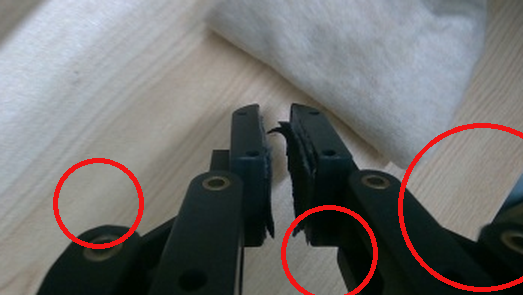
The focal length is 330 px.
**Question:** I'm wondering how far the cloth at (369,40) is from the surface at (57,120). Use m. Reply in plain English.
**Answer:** The distance of the surface at (57,120) from the cloth at (369,40) is about 0.099 m.

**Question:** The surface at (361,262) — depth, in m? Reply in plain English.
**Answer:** The z-distance from the camera to the surface at (361,262) is 0.071 m.

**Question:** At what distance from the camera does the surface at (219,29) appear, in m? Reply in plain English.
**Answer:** In this image, the depth of the surface at (219,29) is roughly 0.104 m.

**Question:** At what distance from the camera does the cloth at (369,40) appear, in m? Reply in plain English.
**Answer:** The cloth at (369,40) appears at a camera distance of 0.099 m.

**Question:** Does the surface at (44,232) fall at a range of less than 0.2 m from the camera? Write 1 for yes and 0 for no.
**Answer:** 1

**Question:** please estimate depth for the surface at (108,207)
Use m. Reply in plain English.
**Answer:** The surface at (108,207) has a depth from the camera of 0.101 m.

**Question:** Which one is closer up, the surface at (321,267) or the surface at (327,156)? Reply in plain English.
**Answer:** Of the surface at (327,156) and the surface at (321,267), the one nearer the lens is the surface at (327,156).

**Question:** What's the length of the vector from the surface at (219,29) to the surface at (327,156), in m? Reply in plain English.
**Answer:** The straight-line distance between the surface at (219,29) and the surface at (327,156) is 0.058 m.

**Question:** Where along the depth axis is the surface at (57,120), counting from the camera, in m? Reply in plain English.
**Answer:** From the look of it, the surface at (57,120) is 0.098 m from the camera.

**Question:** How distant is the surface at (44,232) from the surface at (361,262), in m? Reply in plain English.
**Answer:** Going straight from the surface at (361,262) to the surface at (44,232) covers 0.091 m.

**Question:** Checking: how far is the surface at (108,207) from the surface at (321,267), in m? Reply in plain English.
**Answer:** Between the surface at (108,207) and the surface at (321,267), the distance is 0.075 m.

